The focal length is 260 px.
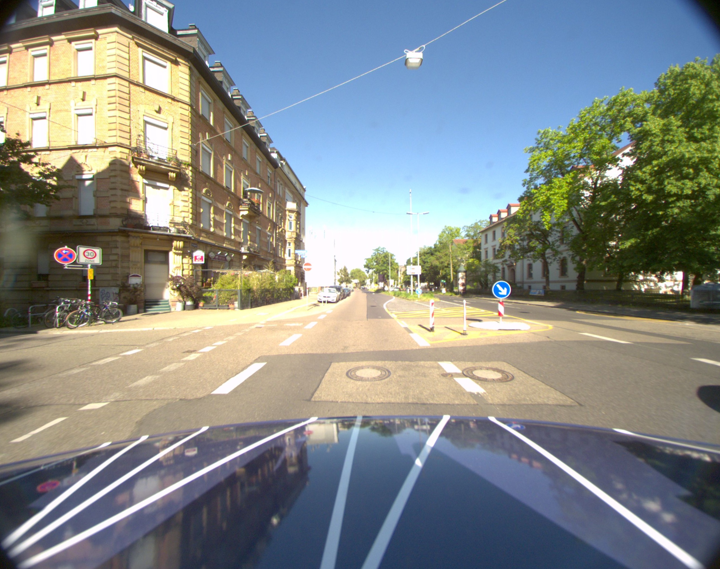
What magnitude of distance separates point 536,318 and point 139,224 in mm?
20651

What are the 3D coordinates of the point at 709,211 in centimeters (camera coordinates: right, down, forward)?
(1914, -397, 1412)

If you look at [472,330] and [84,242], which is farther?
[84,242]

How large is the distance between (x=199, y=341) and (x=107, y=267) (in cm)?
1069

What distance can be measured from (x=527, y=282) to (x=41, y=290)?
5163 centimetres

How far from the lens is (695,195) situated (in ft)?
51.6

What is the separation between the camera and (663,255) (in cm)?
1629

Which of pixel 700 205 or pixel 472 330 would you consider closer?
pixel 472 330

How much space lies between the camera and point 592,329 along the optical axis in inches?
355

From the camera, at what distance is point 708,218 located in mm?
14360

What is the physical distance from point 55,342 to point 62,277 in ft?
30.3

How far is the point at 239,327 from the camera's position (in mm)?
10579

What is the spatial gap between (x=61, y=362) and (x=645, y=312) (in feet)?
81.7

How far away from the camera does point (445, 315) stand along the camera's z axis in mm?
12519

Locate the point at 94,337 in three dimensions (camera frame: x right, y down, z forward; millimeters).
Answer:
(-8923, 1799, 8594)

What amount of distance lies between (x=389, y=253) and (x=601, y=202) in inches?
1511

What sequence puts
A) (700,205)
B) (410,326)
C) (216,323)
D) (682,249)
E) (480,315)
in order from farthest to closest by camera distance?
1. (682,249)
2. (700,205)
3. (480,315)
4. (216,323)
5. (410,326)

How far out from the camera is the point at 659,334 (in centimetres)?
831

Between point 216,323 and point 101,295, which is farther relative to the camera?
point 101,295

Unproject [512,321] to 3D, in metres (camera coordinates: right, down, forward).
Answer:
(6.31, 1.52, 10.62)

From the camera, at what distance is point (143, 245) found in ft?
46.8

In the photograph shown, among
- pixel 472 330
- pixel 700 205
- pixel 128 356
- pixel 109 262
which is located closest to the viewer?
pixel 128 356

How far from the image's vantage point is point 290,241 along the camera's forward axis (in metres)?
34.3
